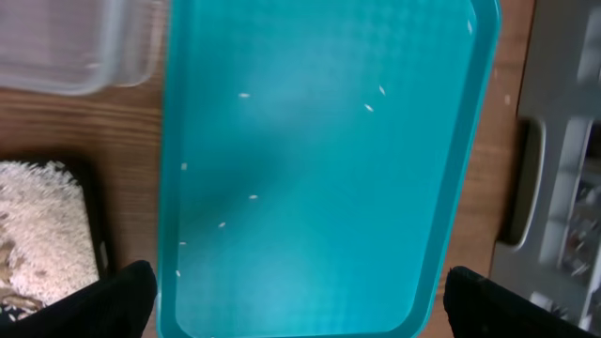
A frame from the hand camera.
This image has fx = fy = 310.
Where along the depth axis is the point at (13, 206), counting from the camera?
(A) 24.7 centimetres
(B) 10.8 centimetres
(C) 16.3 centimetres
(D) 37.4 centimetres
A
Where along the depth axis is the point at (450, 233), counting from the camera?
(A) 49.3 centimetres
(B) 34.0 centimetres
B
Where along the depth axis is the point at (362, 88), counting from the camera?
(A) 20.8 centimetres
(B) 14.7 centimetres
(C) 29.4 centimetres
C
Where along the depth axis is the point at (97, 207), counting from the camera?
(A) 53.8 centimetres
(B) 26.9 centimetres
B
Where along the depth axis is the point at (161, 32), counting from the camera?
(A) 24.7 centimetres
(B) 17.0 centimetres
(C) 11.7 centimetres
A
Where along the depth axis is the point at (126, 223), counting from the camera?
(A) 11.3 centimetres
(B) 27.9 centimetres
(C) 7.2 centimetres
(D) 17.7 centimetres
B
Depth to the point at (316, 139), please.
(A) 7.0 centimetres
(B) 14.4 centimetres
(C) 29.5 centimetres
C
